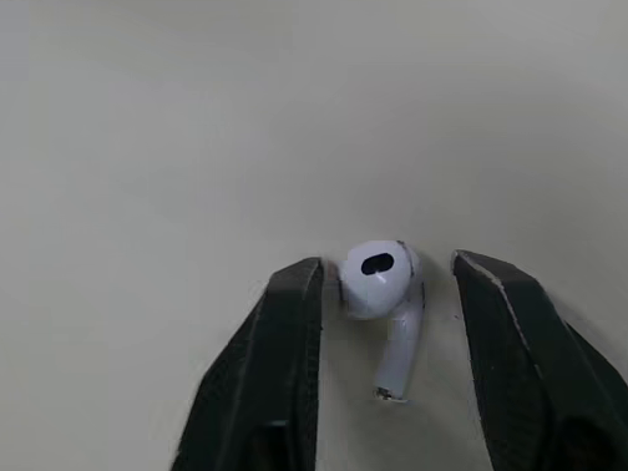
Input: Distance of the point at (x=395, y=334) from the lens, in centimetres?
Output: Its depth is about 9.7 cm.
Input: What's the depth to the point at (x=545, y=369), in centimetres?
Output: It's about 6.1 cm away.
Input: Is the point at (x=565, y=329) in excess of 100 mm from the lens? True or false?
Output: false
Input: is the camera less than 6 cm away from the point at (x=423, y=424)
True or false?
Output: false
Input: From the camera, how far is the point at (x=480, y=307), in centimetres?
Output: About 8.1 cm.
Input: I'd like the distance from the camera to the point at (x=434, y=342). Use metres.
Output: That's 0.099 m.
